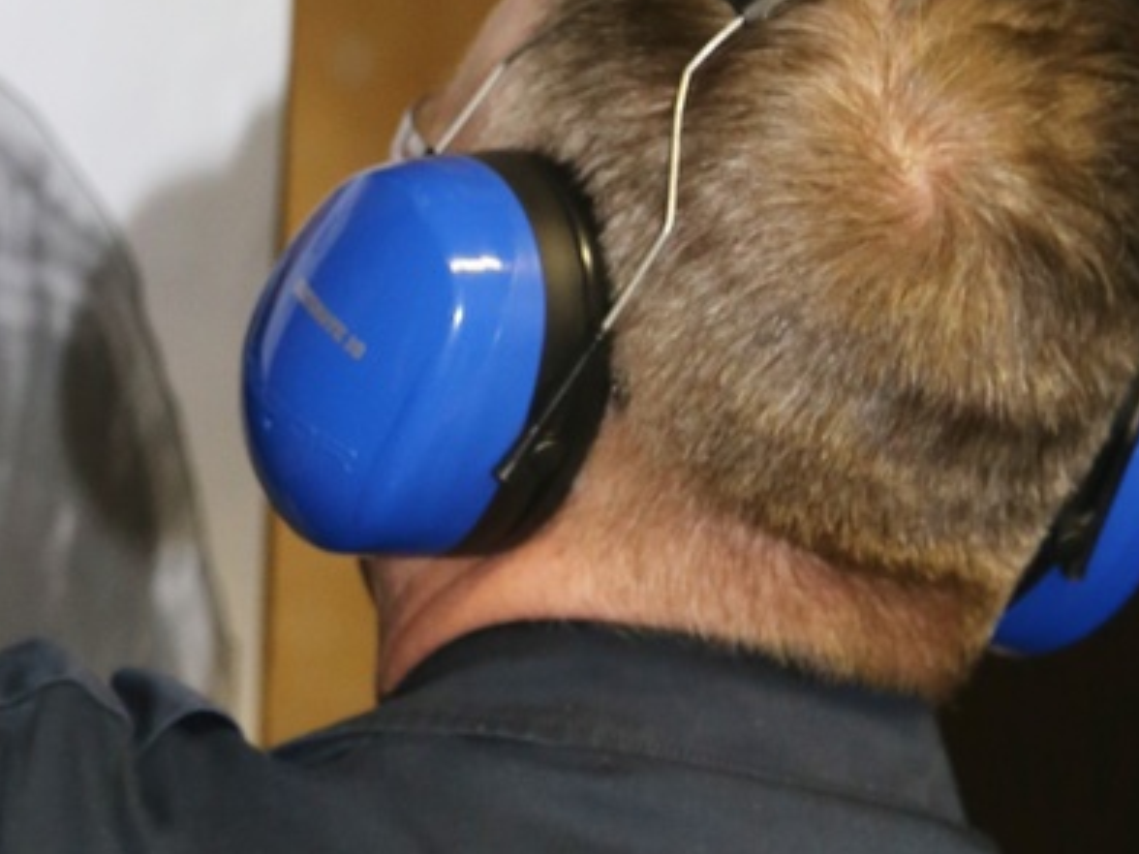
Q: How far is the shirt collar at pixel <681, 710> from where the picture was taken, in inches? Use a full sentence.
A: The z-distance from the camera to the shirt collar at pixel <681, 710> is 50.0 in.
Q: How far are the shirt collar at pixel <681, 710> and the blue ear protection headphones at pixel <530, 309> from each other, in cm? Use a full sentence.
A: The shirt collar at pixel <681, 710> and the blue ear protection headphones at pixel <530, 309> sit about 9.4 cm from each other.
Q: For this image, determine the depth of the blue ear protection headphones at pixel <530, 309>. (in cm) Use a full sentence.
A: The blue ear protection headphones at pixel <530, 309> sits 126.1 cm from the camera.
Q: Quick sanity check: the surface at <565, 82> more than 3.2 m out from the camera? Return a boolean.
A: false
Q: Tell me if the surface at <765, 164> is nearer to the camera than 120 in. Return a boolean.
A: true
